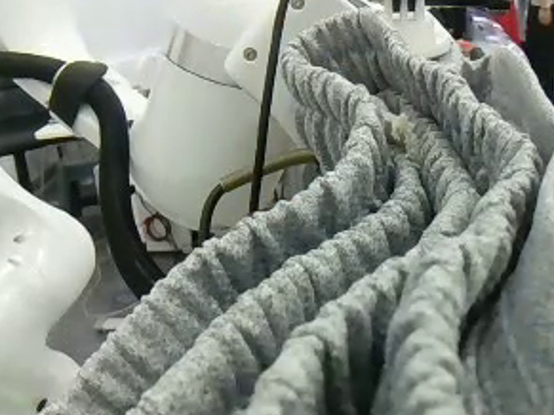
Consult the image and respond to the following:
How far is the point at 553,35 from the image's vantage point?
446.0 cm

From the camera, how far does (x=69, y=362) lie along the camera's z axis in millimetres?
736

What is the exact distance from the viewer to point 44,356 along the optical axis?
67.1 cm

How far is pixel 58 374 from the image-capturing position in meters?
0.690

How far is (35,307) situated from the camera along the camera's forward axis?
0.657 m
